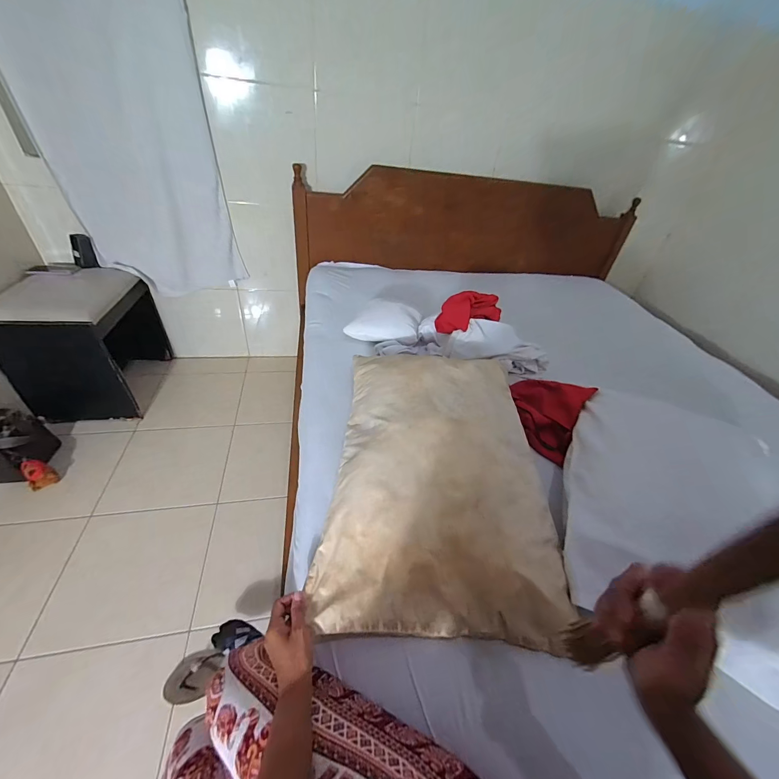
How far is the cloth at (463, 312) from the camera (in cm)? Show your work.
Endpoints: (434, 325), (500, 308)
Real size ≈ 21.5 cm
Size in pixels = sqrt((500 - 434)^2 + (325 - 308)^2) = 68 px
Focal length ≈ 340 px
Distance from the camera = focal length * real size / size in pixels = 340 * 21.5 / 68 = 107.5 cm
